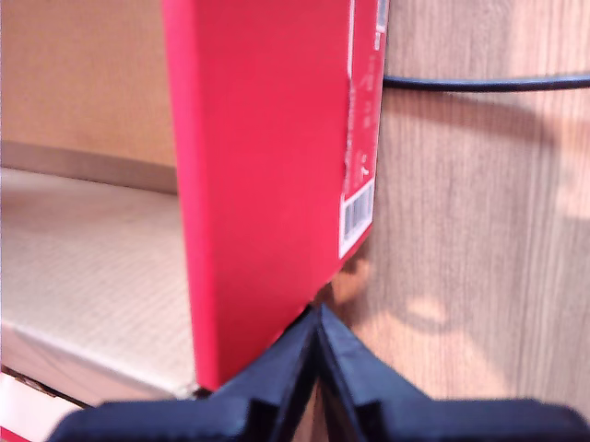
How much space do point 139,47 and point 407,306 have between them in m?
0.181

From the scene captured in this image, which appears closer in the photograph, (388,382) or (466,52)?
(388,382)

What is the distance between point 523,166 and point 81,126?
0.754 ft

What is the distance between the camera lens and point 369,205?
0.547 feet

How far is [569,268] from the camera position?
0.159 metres

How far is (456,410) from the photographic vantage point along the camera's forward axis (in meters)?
0.055

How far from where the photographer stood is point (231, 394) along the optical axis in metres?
0.081

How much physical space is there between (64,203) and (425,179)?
0.573ft

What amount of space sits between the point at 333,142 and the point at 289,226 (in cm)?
3.2

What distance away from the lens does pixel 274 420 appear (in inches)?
2.76

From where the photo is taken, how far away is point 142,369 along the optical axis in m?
0.099

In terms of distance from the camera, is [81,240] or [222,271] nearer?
[222,271]

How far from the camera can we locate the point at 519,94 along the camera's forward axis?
0.149 meters

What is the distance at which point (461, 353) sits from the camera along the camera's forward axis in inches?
7.43

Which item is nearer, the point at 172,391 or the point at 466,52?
the point at 172,391

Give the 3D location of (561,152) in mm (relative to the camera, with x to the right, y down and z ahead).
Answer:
(91, -27, 149)

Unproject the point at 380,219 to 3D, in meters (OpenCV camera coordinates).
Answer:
(0.033, -0.004, 0.186)
